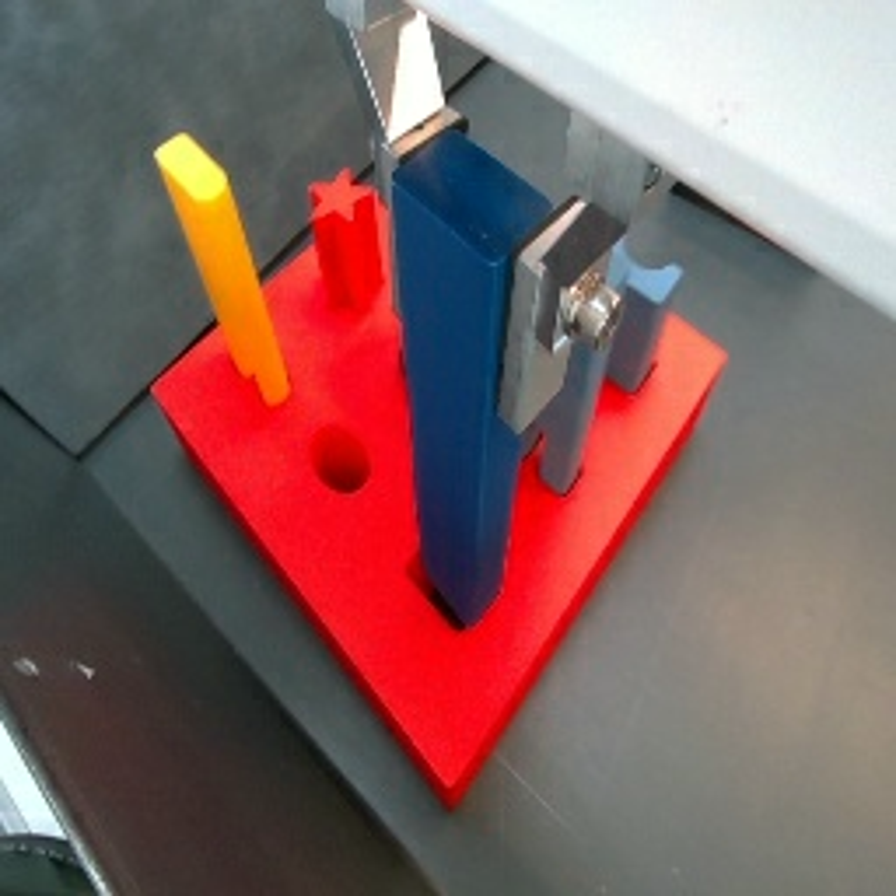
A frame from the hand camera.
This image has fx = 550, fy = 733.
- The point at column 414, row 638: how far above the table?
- 49 mm
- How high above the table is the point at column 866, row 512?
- 0 mm
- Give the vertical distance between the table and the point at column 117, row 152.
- 79 mm
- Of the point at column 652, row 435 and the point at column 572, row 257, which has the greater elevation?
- The point at column 572, row 257
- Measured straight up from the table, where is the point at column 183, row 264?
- 30 mm
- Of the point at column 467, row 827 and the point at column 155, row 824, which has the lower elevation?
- The point at column 467, row 827
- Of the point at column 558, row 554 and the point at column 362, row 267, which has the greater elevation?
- The point at column 362, row 267
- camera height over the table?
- 282 mm
